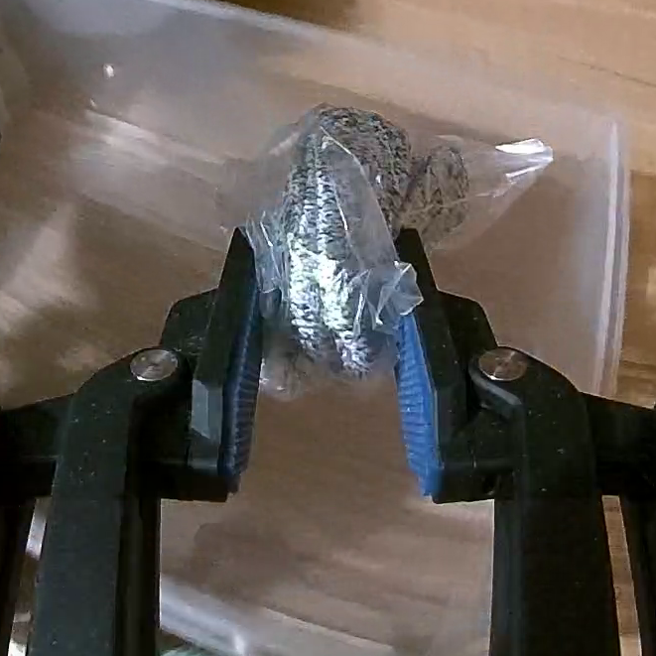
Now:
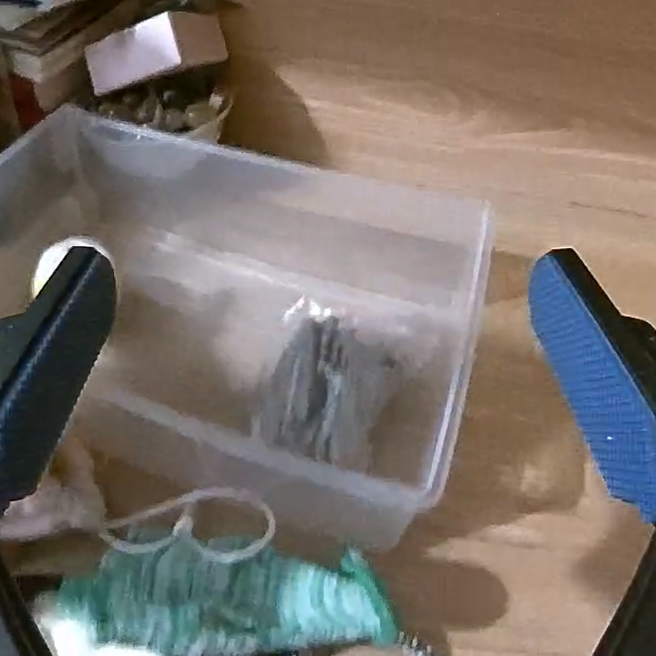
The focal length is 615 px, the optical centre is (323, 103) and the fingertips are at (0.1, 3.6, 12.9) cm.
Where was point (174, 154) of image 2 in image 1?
[130, 9]
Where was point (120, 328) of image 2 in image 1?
[80, 249]
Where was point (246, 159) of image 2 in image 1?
[239, 17]
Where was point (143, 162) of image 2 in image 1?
[86, 19]
